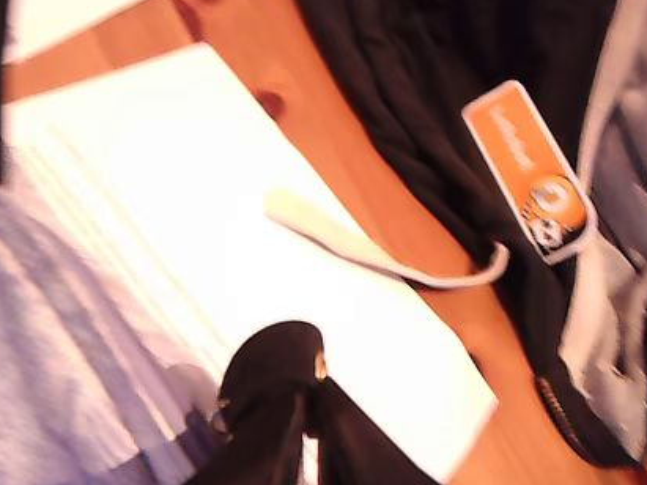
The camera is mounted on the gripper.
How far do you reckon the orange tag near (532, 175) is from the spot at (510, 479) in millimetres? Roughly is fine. about 170mm
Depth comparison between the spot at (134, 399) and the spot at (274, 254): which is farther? the spot at (274, 254)
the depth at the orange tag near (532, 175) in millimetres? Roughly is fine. about 397mm
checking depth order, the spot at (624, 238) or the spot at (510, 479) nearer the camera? the spot at (510, 479)
